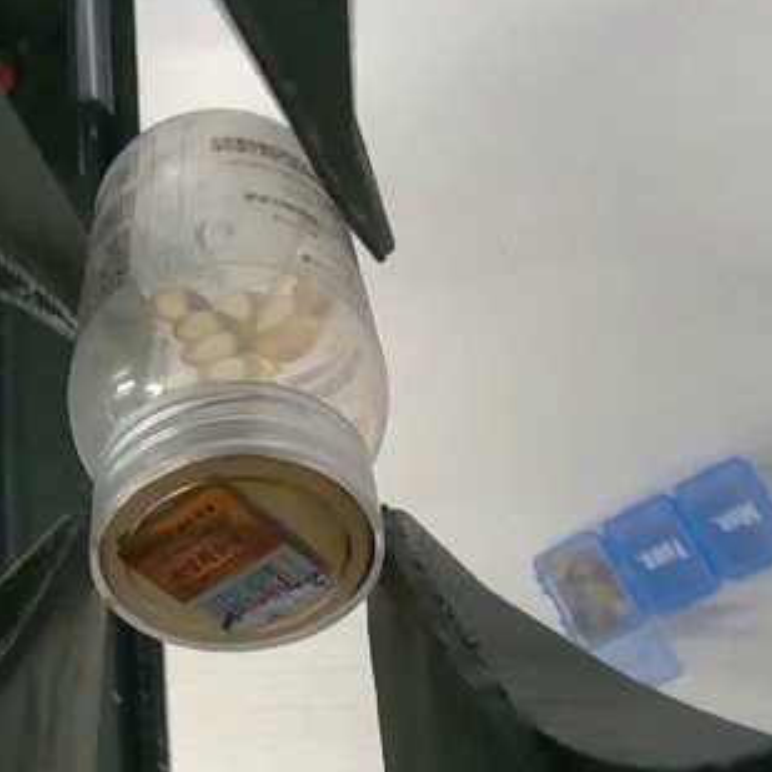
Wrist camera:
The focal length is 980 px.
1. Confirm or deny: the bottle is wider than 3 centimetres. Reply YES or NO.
YES
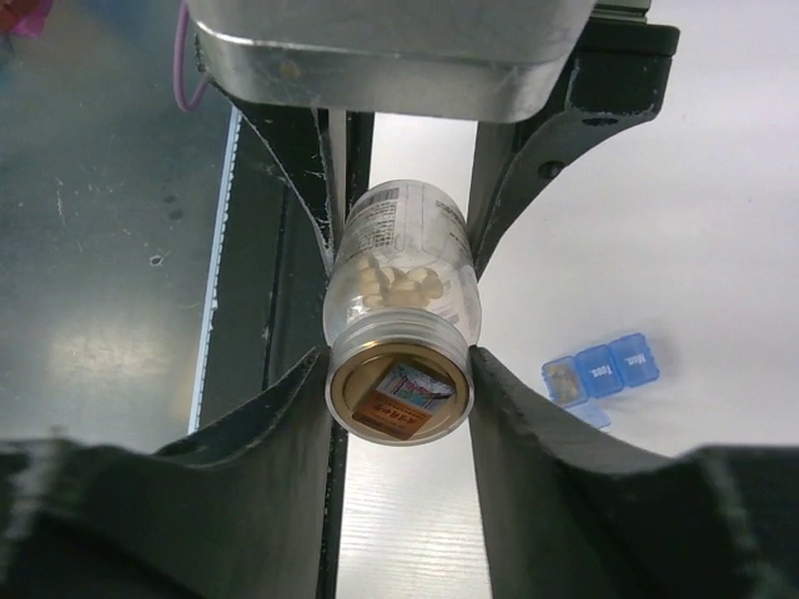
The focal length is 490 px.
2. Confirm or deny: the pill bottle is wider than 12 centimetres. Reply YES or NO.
NO
